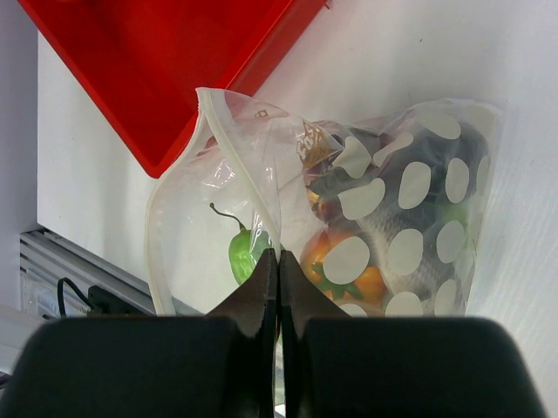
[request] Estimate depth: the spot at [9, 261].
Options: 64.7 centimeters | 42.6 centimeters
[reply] 64.7 centimeters
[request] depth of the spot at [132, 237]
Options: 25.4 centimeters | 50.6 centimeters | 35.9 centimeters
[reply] 50.6 centimeters
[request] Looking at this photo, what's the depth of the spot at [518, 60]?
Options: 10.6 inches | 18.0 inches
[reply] 10.6 inches
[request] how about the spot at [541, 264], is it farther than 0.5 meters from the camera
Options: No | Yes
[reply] No
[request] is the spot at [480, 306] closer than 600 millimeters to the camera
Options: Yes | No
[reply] Yes
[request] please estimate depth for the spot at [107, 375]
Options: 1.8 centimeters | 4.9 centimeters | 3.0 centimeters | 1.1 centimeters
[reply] 3.0 centimeters
